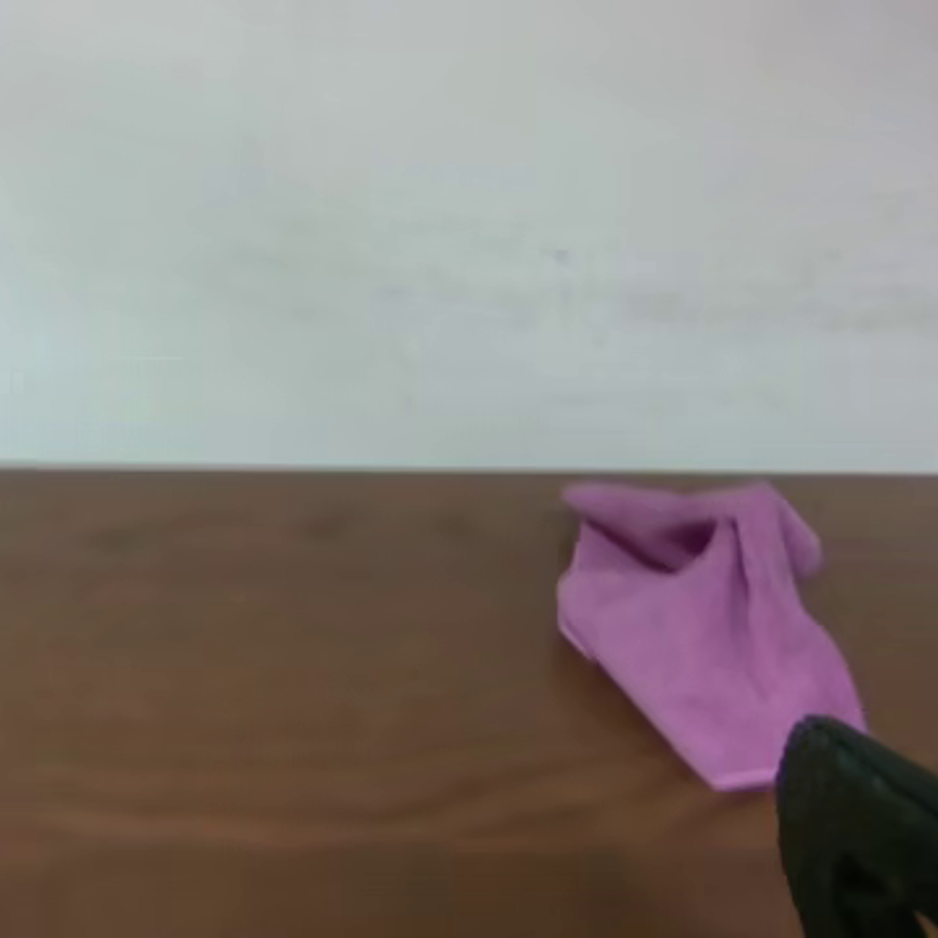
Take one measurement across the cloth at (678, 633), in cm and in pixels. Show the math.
Physical size ≈ 10.3 cm
Edge pixels: (589, 656), (799, 603)
Size in pixels = √((799 − 589)² + (656 − 603)²) = 217 px
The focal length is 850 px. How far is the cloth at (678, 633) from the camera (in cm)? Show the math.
Depth = focal length × physical size ÷ size in pixels = 850 × 10.3 ÷ 217 = 40.3 cm
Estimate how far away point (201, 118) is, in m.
0.571
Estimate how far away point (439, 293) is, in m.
0.619
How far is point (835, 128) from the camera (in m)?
0.576
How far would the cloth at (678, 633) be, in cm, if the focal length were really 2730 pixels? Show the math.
Depth = focal length × physical size ÷ size in pixels = 2730 × 10.3 ÷ 217 = 129.6 cm
